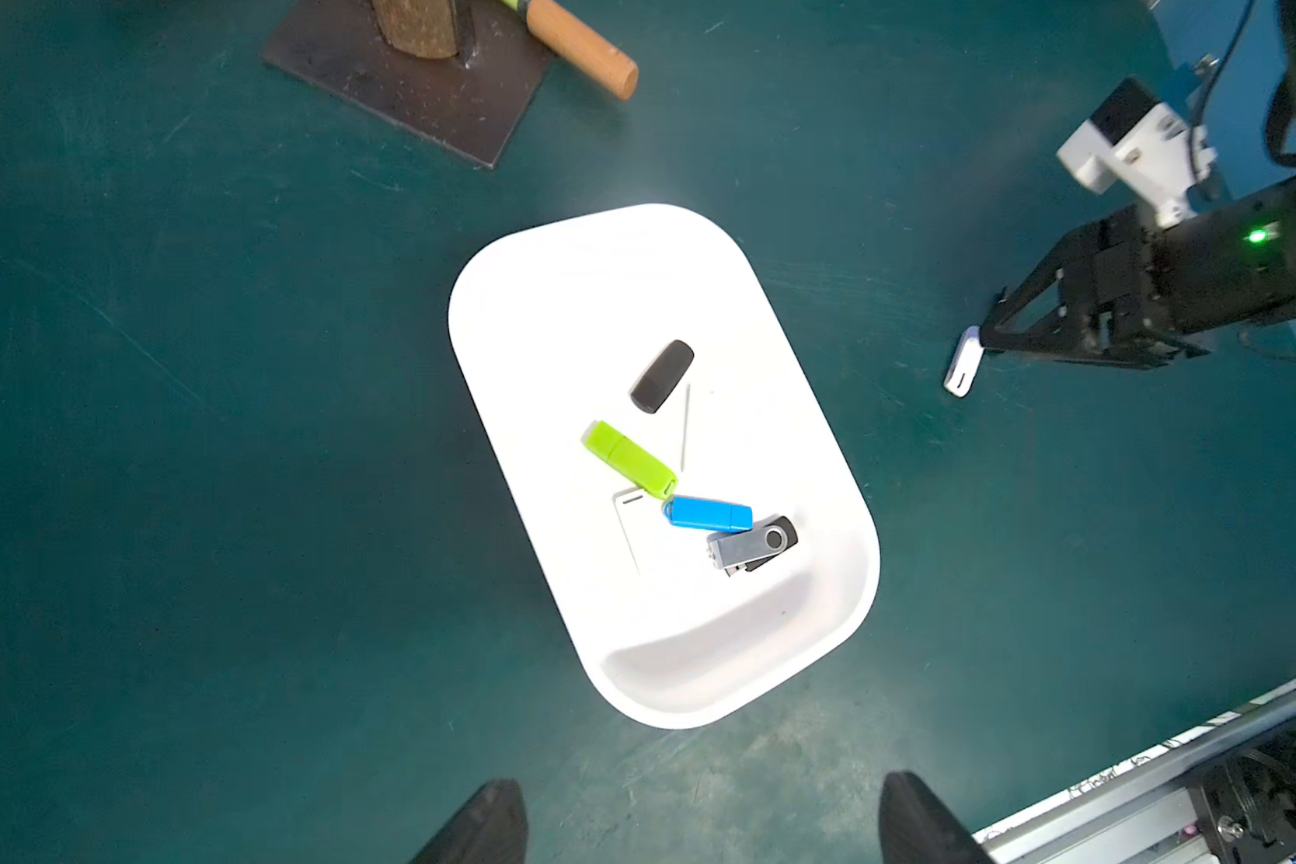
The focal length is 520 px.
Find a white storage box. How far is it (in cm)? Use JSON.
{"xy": [598, 289], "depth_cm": 31.8}
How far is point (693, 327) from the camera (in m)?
0.337
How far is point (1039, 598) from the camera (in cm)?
36.5
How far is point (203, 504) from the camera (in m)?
0.251
